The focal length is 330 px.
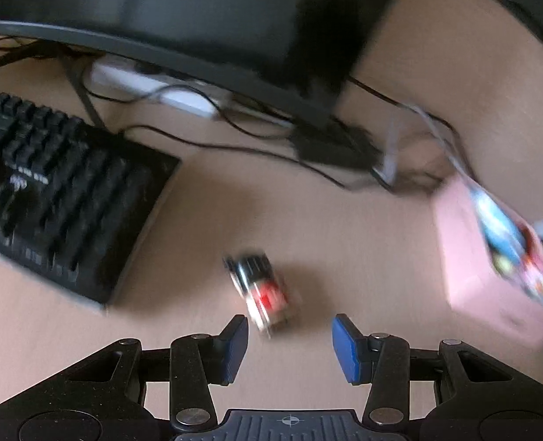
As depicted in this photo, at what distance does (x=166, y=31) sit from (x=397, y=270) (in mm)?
312

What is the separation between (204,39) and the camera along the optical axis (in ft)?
0.781

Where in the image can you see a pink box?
(498, 259)

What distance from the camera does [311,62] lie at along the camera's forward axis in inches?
9.51

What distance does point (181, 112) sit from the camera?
1.182 feet

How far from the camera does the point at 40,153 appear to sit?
0.200 metres

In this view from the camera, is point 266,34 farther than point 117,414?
Yes

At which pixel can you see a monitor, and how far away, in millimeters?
[166, 9], 222 millimeters

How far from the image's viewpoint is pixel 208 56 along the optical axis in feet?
0.809

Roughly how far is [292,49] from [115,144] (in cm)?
15.4

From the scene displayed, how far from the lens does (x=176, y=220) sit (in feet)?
0.847

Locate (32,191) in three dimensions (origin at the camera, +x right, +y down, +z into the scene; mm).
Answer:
(-165, -23, 184)

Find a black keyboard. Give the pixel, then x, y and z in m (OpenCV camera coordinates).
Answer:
(34,189), at (-0.165, -0.025, 0.185)

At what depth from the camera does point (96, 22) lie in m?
0.226

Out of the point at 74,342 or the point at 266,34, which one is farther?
the point at 266,34

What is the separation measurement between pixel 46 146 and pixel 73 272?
0.107 m

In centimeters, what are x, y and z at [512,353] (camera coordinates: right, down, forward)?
(29.2, 15.7, 29.8)

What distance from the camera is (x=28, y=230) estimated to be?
171 mm

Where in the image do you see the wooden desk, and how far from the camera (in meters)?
[332,233], 0.315 meters

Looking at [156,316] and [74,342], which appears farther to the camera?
[156,316]

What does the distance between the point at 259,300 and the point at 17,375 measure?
0.170 m
